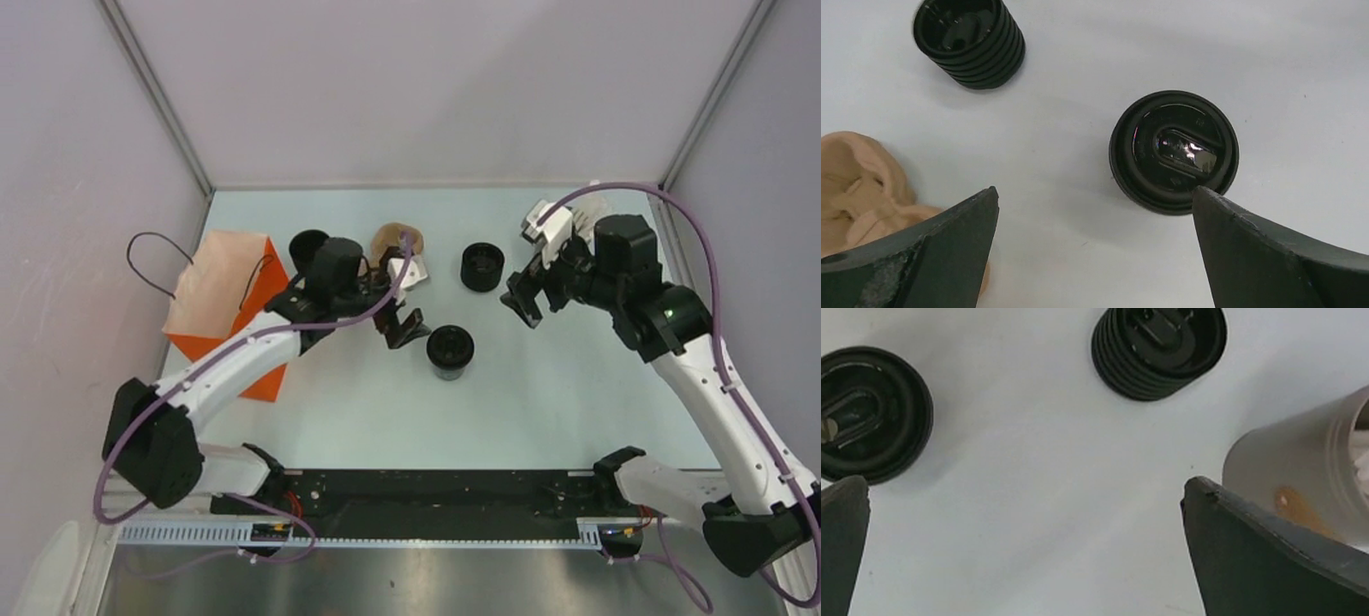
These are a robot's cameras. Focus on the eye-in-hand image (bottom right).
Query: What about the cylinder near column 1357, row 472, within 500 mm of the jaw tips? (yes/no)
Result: Yes
